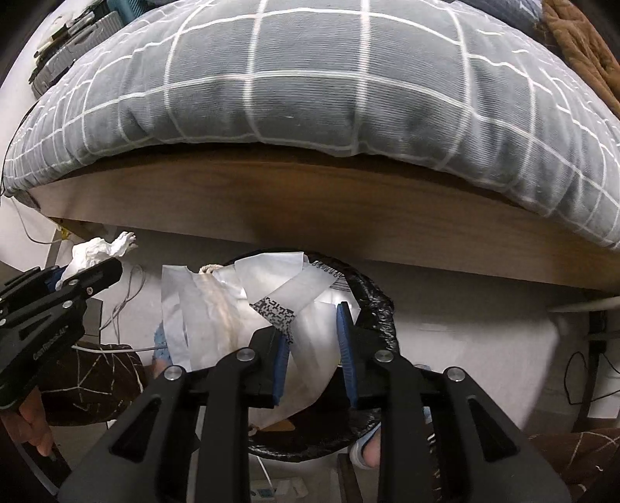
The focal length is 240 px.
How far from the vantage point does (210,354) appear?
9.5 centimetres

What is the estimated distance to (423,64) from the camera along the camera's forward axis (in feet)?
0.228

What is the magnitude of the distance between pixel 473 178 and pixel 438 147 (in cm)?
3.2

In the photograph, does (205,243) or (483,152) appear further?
(205,243)

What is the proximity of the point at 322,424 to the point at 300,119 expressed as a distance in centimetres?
33.2

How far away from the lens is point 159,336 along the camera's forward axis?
48.0 cm

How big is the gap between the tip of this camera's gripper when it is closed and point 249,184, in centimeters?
11.6

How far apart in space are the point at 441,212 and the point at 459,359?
1.587 ft

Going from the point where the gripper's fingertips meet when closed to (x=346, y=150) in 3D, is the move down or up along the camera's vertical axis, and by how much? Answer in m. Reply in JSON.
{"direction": "up", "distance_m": 0.085}

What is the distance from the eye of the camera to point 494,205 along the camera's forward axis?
14.0cm

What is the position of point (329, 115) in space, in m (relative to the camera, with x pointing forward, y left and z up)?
(0.088, -0.006, 0.057)

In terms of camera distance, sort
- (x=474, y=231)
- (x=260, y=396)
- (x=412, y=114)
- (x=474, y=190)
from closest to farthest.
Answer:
(x=260, y=396) → (x=412, y=114) → (x=474, y=190) → (x=474, y=231)

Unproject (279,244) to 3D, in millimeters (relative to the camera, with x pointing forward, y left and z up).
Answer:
(302, 47, 10)

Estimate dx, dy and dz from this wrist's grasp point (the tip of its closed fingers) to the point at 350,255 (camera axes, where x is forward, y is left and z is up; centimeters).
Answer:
(16.6, -4.2, 3.3)

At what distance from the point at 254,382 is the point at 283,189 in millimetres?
145

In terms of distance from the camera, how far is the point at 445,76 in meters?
0.071

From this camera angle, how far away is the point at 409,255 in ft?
0.875

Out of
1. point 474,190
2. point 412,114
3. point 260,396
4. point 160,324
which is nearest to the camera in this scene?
point 260,396

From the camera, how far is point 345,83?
0.254 feet

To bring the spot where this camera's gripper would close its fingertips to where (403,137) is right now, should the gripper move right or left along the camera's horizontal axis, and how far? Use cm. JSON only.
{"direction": "right", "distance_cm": 3.8}

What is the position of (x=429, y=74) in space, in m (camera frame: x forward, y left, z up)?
(0.071, -0.048, 0.075)

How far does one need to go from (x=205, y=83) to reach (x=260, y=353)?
120mm

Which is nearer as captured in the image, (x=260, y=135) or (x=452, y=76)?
(x=452, y=76)

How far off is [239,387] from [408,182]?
14.8cm

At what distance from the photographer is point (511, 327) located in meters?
0.472

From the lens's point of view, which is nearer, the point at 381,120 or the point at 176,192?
the point at 381,120

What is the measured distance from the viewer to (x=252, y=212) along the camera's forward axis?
225 mm
